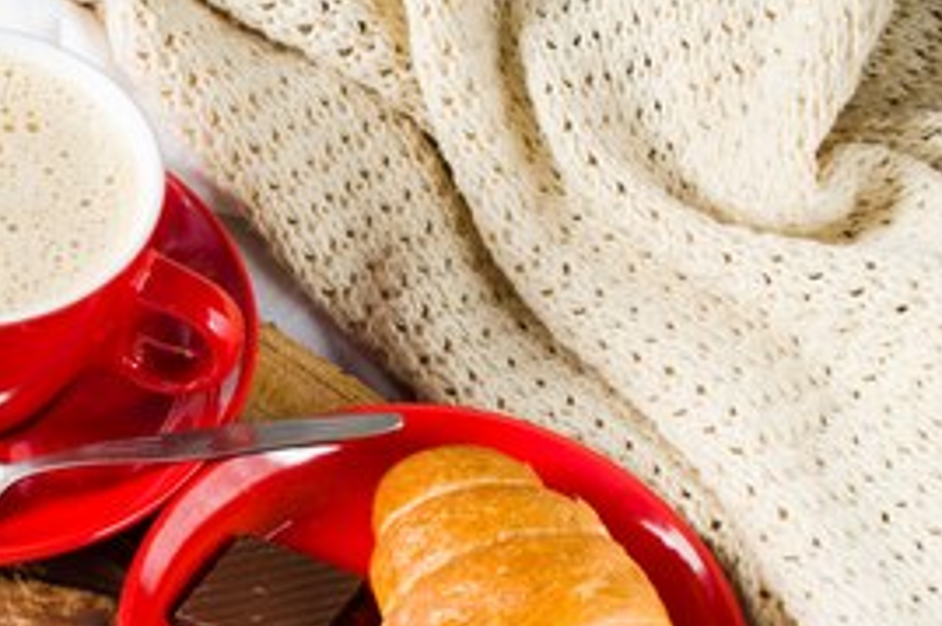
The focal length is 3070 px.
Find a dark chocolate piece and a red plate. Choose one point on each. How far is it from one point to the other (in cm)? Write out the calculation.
Dark chocolate piece: at (267, 606), depth ≈ 72.8 cm
Red plate: at (341, 540), depth ≈ 77.5 cm
Gap across the image ≈ 2.7 cm
Depth gap = 77.5 - 72.8 = 4.7 cm
Total distance = sqrt(gap across the image^2 + depth gap^2) = sqrt(2.7^2 + 4.7^2) = 5.4 cm
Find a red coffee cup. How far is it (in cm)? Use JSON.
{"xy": [26, 340], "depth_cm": 71.3}
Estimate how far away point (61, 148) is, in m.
0.748
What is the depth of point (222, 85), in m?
0.804
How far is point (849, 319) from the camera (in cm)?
76.5
